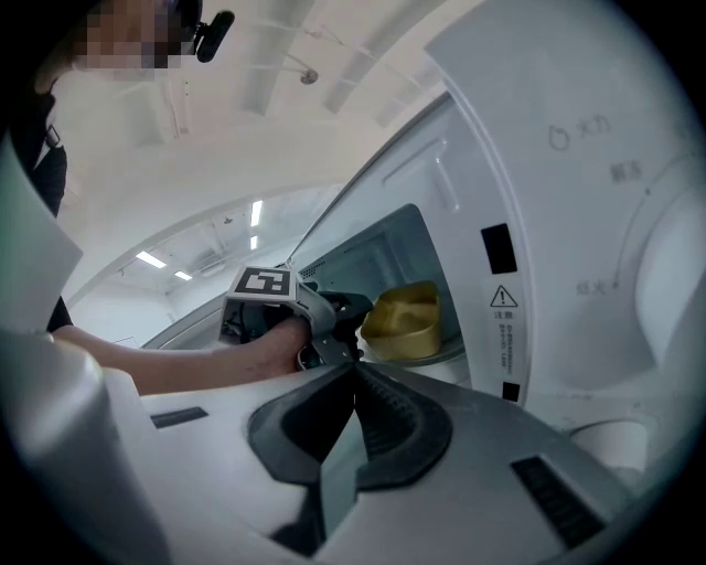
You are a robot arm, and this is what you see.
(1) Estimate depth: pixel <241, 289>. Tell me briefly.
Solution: Approximately 135 mm.
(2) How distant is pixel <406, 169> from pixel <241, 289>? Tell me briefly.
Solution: About 159 mm, straight-line.
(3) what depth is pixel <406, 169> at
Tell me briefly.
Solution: About 74 mm from the camera.
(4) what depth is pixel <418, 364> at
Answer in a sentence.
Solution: I'd estimate 190 mm.
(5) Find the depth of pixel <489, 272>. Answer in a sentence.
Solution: That's 67 mm.
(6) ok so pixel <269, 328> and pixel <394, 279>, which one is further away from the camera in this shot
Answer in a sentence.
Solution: Pixel <394, 279> is more distant.
